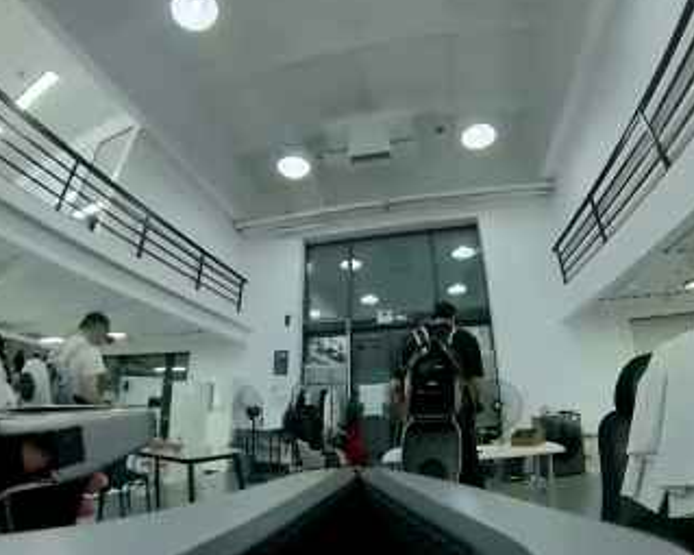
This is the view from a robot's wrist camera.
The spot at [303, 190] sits 21 feet from the camera.
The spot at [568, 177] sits 15 feet from the camera.
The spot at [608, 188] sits 11 feet from the camera.
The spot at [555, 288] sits 16 feet from the camera.
